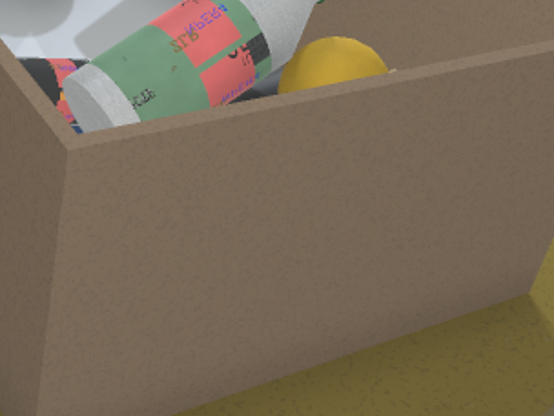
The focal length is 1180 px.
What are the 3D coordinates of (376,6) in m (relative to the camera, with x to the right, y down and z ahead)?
(0.079, -0.160, 0.942)

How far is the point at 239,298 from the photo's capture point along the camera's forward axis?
2.254 feet

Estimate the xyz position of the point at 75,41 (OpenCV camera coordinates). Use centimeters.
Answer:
(-15.2, -12.6, 88.0)

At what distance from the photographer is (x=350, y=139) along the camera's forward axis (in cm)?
65.5

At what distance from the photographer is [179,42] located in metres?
0.67

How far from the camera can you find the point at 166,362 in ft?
2.25

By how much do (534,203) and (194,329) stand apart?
26.7 cm

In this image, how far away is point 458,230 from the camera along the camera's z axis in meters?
0.78

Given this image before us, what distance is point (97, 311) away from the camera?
0.62 metres

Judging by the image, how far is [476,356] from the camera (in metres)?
0.82

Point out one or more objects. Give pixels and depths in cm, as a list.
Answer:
- bottle (203, 46): 67.3 cm

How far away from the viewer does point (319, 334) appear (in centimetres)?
76.0
